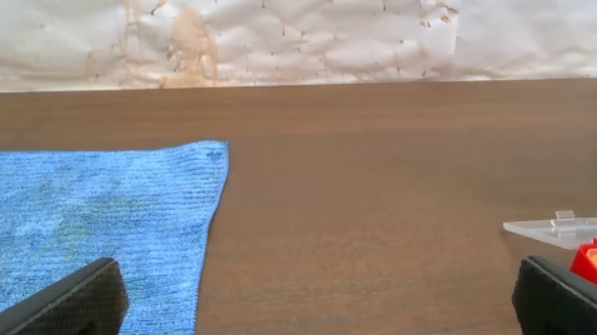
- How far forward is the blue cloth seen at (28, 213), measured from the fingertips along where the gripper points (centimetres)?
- 20.3 centimetres
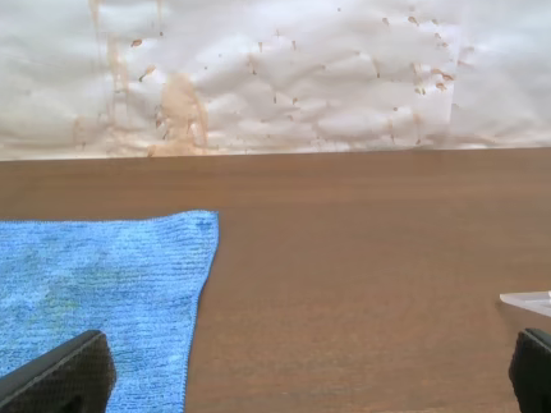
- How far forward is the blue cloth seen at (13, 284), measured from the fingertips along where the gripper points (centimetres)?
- 20.3 centimetres
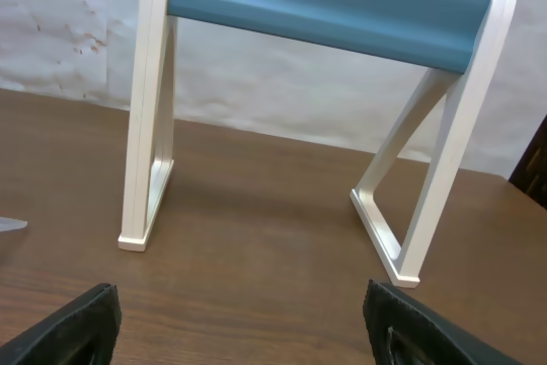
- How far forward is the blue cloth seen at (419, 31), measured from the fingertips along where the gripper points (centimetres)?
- 23.7 centimetres
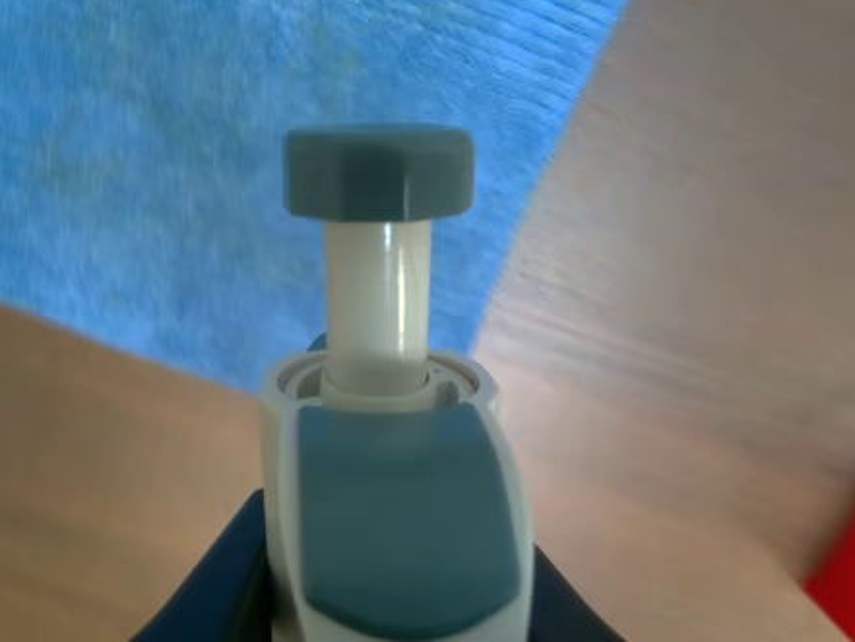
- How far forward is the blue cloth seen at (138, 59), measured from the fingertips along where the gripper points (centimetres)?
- 24.1 centimetres
